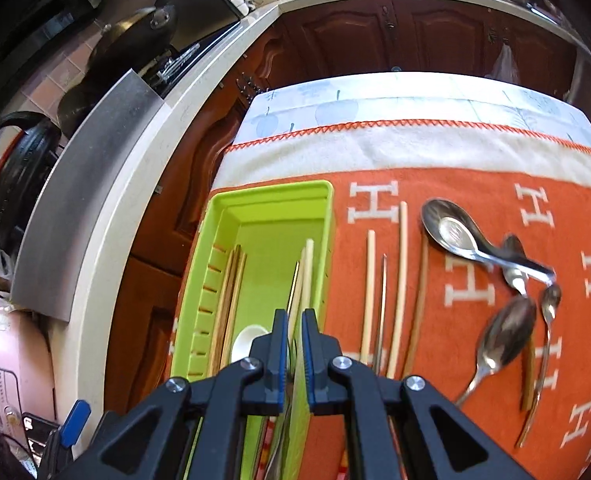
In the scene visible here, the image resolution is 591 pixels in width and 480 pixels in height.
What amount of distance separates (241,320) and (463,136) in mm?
299

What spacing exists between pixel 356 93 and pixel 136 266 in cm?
37.2

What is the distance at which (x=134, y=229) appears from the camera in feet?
0.750

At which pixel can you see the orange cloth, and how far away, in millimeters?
[468, 304], 144 millimeters

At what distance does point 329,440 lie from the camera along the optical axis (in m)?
0.138

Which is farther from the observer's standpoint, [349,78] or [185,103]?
[349,78]

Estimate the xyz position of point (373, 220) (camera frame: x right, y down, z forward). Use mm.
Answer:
(68, -17, 201)

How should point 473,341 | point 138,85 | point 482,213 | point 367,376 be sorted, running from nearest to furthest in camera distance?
point 367,376 < point 473,341 < point 482,213 < point 138,85

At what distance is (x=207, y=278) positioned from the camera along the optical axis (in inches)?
8.11

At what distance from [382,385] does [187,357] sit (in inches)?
6.76

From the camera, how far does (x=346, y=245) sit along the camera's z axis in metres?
0.201

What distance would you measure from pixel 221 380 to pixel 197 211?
0.329m

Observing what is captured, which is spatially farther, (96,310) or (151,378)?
(151,378)

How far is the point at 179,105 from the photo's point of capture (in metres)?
0.269

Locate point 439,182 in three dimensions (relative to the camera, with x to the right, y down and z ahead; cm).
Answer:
(13.4, -5.6, 19.1)

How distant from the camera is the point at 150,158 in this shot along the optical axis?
0.242 m

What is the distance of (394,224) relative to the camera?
193mm

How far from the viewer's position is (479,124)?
0.194 metres
